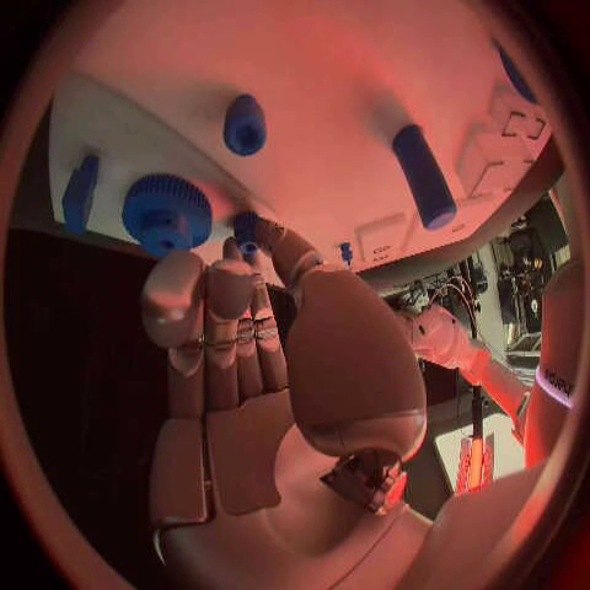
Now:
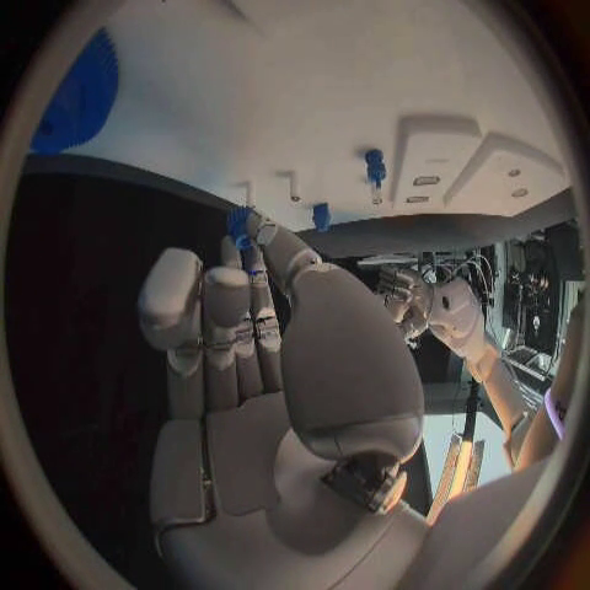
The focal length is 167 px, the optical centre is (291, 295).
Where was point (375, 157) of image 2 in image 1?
[345, 247]
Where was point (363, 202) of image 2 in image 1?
[343, 267]
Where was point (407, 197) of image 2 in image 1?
[372, 258]
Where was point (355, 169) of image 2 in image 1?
[334, 253]
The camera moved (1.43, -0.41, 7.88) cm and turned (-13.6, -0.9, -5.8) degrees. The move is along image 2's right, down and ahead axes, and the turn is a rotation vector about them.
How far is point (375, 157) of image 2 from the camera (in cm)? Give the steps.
Same point in image 1: (345, 247)
Lens distortion: too large to triangulate
Depth ≈ 9.3 cm
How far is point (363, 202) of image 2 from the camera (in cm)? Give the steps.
Same point in image 1: (343, 267)
Lens distortion: too large to triangulate
Depth ≈ 17.0 cm
